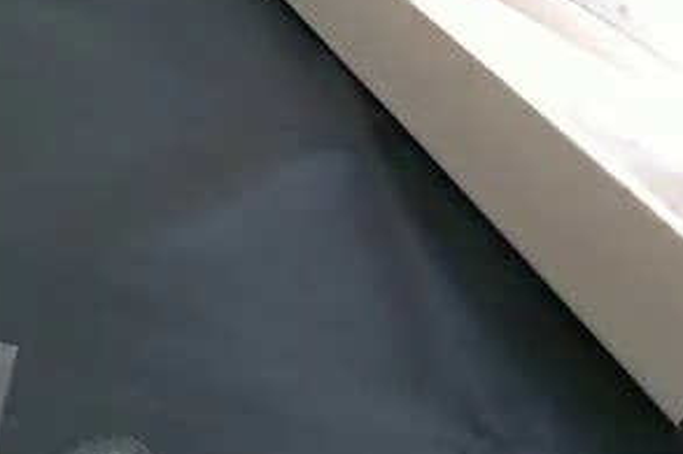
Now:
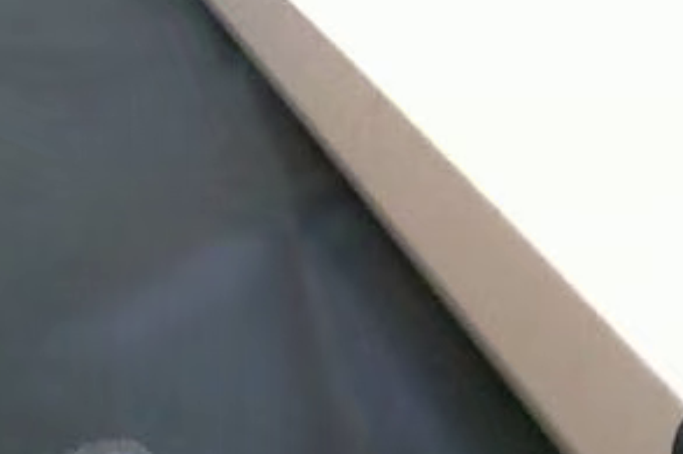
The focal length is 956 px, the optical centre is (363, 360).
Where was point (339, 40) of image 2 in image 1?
[417, 8]
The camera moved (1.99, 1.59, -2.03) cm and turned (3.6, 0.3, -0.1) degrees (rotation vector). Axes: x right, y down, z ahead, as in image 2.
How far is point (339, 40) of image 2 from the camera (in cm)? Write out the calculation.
In image 1: (417, 8)
Lens distortion: small
With the camera's turn undone = (417, 8) rotated by (-3.6, -0.3, 0.1) degrees = (411, 75)
Disparity in x = 411 - 339 = 72 px
Pixels from centre = 411 - 363 = 48 px
Depth = (focal length * move right - pixels from centre * move ahead) / disparity = (956 * 1.99 - 48 * (-2.03)) / 72 = (1902.44 - (-97.44)) / 72 = 1999.88 / 72 = 27.8 cm
